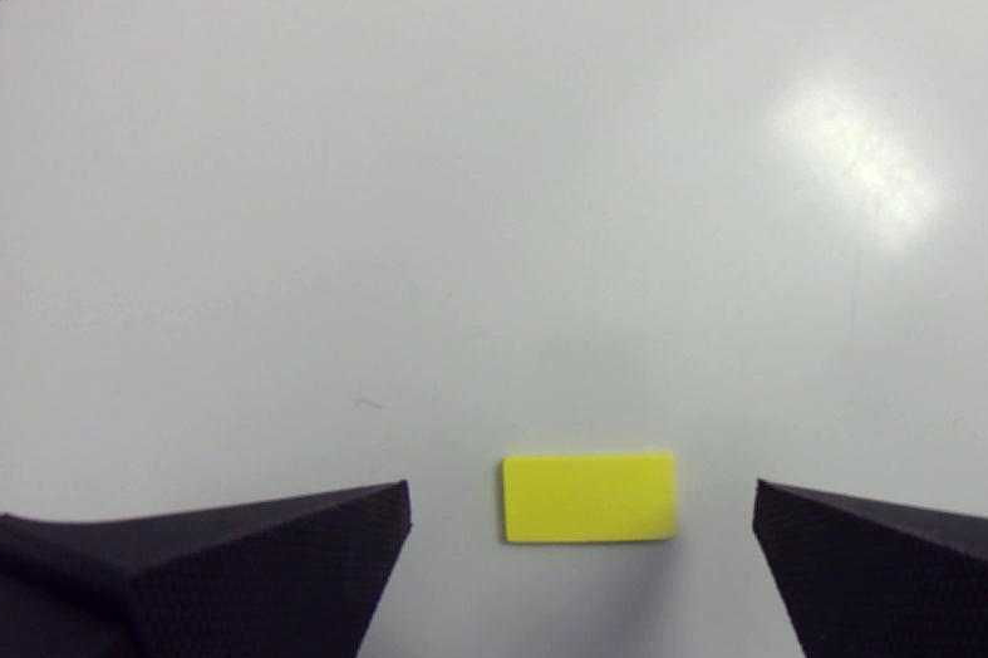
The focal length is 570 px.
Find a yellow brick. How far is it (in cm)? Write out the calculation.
Position in the image: (589, 497)
Edges: (500, 500), (676, 496)
Apparent size = √((676 - 500)² + (500 - 496)²) = 176 px
Real size ≈ 4.3 cm
Distance from the camera = focal length × real size / apparent size = 570 × 4.3 / 176 = 13.9 cm
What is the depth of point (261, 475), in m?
0.144
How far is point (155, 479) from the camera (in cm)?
14.6
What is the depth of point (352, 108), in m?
0.146
